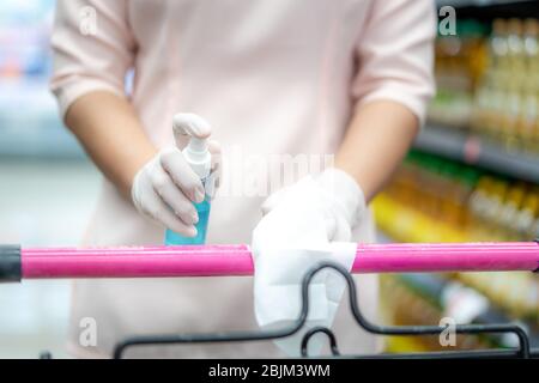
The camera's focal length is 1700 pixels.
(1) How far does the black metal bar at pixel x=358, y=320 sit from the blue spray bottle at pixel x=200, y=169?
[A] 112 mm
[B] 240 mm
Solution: B
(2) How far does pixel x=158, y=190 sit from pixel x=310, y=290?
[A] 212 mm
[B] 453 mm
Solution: A
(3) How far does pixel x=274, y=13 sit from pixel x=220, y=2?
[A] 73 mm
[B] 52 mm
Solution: A
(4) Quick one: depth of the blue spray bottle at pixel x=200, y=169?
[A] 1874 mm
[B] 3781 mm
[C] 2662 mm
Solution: A
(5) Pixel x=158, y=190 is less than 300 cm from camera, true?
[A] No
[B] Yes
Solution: B
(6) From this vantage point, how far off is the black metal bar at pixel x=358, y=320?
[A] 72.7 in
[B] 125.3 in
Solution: A
